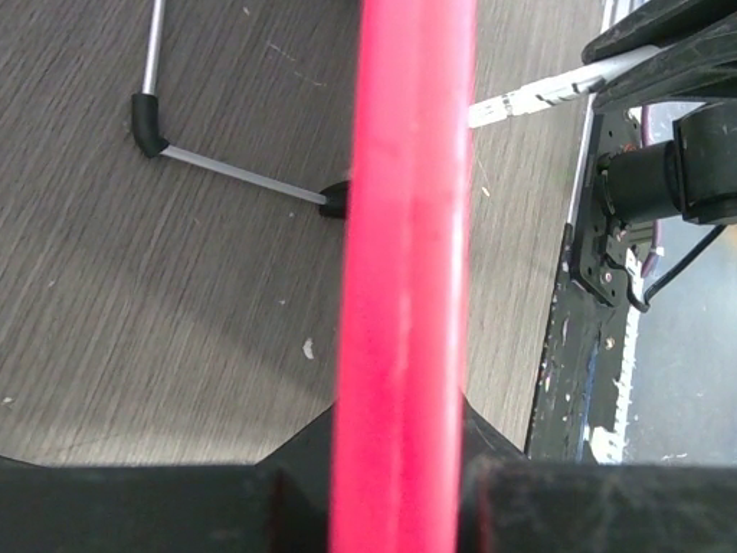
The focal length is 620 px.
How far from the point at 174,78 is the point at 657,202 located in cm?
38.3

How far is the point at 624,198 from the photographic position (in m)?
0.508

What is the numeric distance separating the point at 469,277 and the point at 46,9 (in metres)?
0.266

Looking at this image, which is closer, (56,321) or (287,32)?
(56,321)

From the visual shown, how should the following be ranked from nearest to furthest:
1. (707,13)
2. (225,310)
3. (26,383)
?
(707,13)
(26,383)
(225,310)

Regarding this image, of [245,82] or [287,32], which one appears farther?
[287,32]

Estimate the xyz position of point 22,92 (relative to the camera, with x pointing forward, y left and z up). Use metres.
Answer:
(0.243, 0.129, 0.069)

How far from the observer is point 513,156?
17.98 inches

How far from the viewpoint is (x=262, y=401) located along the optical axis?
11.52 inches

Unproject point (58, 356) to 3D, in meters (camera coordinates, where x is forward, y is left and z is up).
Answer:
(0.238, 0.115, -0.030)

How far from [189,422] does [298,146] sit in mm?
147

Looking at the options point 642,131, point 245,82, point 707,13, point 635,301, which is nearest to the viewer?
point 707,13

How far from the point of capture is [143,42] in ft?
0.912

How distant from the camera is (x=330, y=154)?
340mm

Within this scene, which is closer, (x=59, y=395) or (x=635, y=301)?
(x=59, y=395)

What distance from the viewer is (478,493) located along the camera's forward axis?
3.3cm

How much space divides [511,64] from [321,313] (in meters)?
0.269

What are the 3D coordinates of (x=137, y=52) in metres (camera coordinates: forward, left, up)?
(0.275, 0.098, 0.096)

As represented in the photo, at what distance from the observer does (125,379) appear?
25.3 centimetres

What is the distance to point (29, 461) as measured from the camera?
0.228 m

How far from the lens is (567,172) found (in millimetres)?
507

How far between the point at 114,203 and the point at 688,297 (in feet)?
1.916

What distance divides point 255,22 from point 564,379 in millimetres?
323
